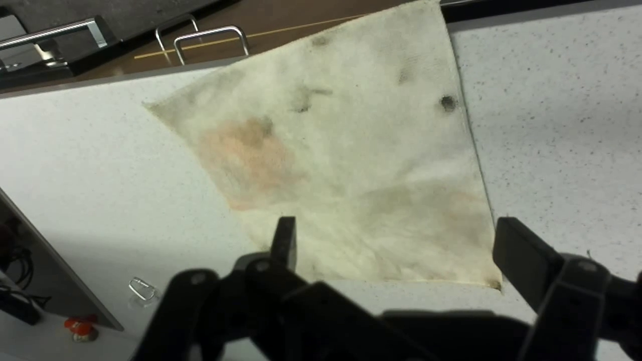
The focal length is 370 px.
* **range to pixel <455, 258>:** 39.3 cm
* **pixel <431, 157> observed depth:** 32.6 cm
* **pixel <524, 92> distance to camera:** 26.8 cm
